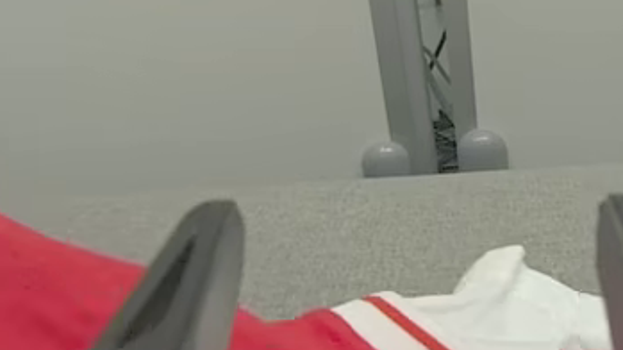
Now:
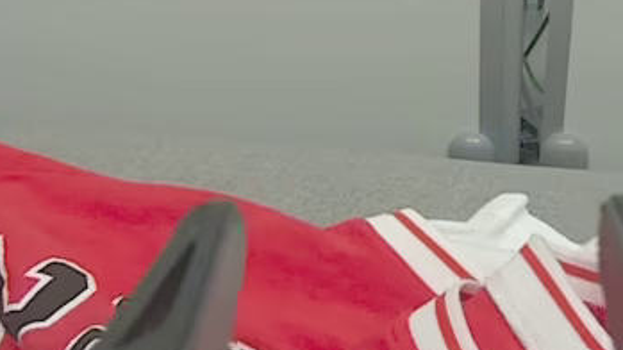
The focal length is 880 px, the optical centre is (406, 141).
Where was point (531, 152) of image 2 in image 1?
[449, 154]
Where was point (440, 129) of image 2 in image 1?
[350, 145]
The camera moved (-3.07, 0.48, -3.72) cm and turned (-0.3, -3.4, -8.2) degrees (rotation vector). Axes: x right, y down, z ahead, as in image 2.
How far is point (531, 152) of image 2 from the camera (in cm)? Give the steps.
In image 1: (449, 154)
Lens distortion: small
Without the rotation = (449, 154) rotated by (0.3, 3.4, 8.2) degrees = (499, 159)
Parallax in x = 499 - 531 = -32 px
Pixels from centre = 499 - 406 = 93 px
Depth = (focal length * move right - pixels from centre * move ahead) / parallax = (880 * (-3.07) - 93 * (-3.72)) / (-32) = (-2701.6 - (-345.96)) / (-32) = -2355.64 / (-32) = 73.6 cm
